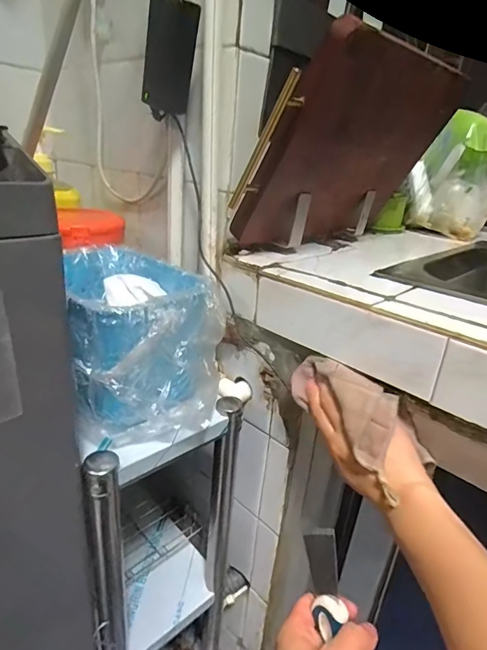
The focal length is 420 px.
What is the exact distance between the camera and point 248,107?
48.0 centimetres

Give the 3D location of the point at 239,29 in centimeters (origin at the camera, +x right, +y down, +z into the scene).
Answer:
(-0.4, -31.1, 44.0)

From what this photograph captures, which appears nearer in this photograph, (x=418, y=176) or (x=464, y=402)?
(x=464, y=402)

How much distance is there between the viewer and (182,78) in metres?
0.47

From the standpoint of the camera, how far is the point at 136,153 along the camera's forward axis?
0.65 meters

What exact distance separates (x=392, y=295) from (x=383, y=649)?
525 mm

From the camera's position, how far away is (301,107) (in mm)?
410

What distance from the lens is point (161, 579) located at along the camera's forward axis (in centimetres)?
61.9

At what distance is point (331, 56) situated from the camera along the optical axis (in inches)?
14.96

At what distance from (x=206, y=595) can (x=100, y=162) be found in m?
0.68

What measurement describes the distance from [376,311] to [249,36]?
0.32 m

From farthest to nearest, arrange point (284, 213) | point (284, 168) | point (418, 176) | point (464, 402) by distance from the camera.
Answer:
point (418, 176) → point (284, 213) → point (284, 168) → point (464, 402)

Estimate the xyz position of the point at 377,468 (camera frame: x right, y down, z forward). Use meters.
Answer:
(0.124, 0.133, 0.386)

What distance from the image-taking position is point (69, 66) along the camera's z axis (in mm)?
657

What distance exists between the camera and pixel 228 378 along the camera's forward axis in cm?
57.7

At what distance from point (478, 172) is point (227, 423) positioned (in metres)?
0.59

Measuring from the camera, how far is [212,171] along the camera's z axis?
49.1cm

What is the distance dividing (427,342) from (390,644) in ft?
1.64

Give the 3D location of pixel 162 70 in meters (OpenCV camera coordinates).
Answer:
(-0.092, -0.288, 0.472)

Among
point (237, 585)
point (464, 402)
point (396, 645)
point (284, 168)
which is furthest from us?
point (237, 585)

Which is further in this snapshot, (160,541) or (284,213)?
(160,541)

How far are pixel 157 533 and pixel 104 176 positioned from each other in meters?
0.59

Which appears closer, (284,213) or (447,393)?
(447,393)
